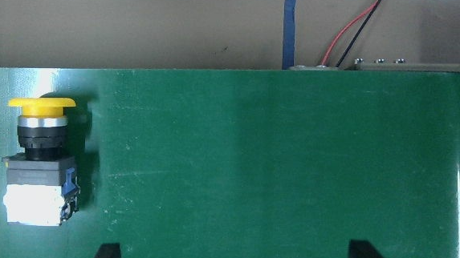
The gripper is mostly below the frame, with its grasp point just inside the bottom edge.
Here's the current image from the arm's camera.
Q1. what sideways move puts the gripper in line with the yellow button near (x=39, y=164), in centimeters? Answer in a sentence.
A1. With respect to the gripper tips, the lateral displacement of the yellow button near (x=39, y=164) is 11.5 cm left.

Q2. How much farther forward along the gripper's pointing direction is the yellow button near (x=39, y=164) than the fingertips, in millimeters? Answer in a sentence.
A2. Along the tool axis, the yellow button near (x=39, y=164) sits beyond the tool tip by 72 mm.

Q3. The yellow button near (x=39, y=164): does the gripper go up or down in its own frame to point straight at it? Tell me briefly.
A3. Move up.

